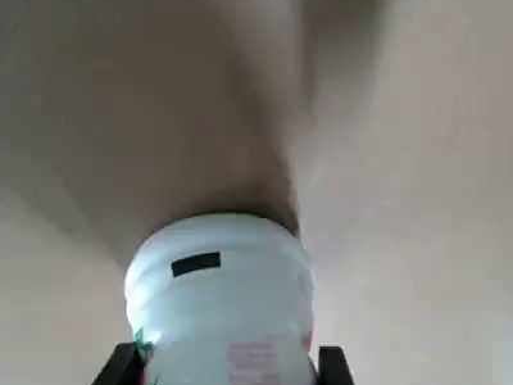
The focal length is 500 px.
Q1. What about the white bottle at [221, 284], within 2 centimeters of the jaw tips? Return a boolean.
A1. False

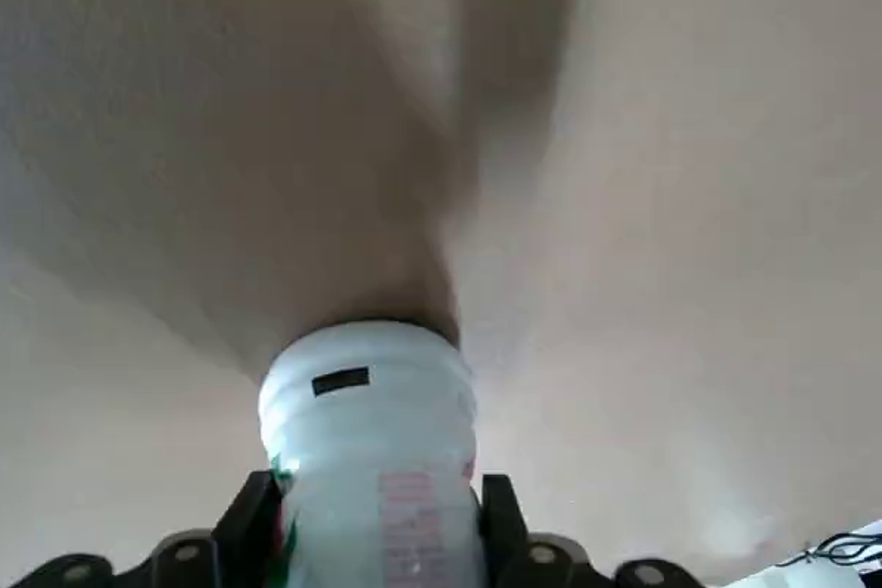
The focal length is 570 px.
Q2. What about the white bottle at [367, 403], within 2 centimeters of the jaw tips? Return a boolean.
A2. False

